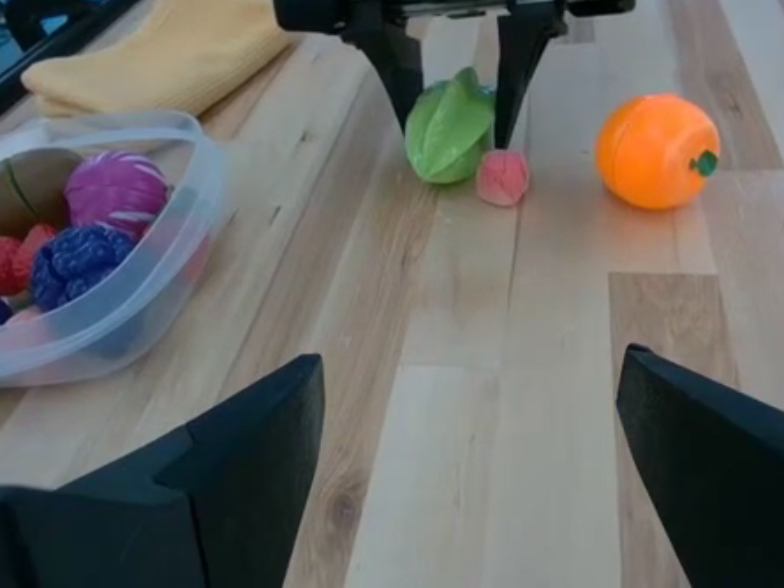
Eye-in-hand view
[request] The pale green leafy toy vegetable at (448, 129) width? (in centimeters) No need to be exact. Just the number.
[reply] 5
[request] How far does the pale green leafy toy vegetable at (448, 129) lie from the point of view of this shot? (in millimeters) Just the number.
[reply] 311
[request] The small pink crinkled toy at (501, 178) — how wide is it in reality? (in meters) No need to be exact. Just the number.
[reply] 0.03
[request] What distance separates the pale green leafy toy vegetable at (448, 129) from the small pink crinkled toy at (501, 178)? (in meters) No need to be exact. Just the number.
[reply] 0.04
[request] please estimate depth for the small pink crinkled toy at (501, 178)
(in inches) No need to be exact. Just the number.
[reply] 12
